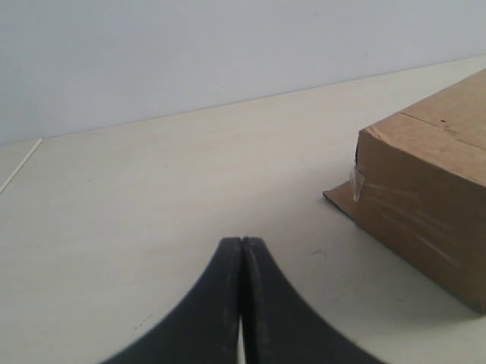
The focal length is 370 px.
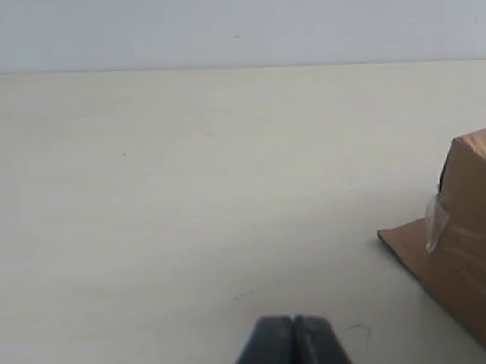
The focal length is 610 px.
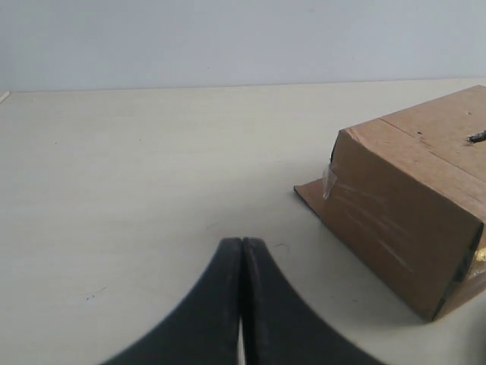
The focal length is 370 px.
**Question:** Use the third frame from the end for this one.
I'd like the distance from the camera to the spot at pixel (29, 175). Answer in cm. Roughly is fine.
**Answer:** 55

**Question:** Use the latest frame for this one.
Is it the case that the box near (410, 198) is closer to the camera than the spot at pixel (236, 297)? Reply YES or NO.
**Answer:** NO

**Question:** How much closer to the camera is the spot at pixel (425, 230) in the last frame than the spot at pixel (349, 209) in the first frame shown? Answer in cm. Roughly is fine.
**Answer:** 11

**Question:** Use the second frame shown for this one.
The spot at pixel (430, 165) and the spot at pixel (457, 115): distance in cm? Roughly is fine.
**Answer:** 9

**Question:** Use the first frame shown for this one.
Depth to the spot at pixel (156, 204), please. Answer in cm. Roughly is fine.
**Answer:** 44

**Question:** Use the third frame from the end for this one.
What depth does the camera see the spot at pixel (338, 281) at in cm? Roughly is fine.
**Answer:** 31

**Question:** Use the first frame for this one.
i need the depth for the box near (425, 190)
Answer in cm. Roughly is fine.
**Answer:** 27

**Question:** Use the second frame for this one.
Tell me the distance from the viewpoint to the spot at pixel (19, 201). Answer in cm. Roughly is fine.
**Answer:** 46

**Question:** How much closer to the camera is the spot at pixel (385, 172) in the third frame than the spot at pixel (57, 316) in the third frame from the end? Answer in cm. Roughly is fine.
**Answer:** 5

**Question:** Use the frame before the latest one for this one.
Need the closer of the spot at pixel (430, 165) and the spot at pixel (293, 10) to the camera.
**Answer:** spot at pixel (430, 165)

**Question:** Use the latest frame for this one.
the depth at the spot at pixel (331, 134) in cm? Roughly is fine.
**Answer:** 51

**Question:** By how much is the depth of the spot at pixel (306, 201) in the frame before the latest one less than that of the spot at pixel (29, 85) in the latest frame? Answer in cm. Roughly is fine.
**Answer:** 17

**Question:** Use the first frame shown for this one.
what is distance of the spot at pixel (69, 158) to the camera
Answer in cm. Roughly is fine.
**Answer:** 58

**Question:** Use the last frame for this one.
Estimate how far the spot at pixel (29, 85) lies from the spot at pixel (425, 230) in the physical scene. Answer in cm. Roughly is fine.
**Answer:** 61

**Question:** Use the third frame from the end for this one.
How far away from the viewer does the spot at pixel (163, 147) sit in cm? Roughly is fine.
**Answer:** 56

